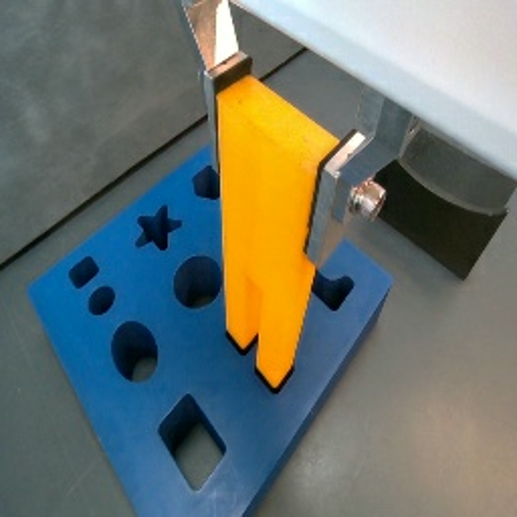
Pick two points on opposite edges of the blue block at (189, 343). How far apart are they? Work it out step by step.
True span ≈ 23.8 cm
Edge pixels: (63, 260), (308, 421)
Span in the image = √((308 - 63)² + (421 - 260)²) = 293 px
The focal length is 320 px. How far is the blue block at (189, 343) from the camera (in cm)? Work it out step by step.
Distance from the camera = focal length × true span / span in the image = 320 × 23.8 / 293 = 26.0 cm
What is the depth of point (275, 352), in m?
0.196
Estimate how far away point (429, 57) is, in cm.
6.4
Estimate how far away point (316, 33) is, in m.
0.078
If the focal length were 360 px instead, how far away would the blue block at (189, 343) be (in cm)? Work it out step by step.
Distance from the camera = focal length × true span / span in the image = 360 × 23.8 / 293 = 29.2 cm
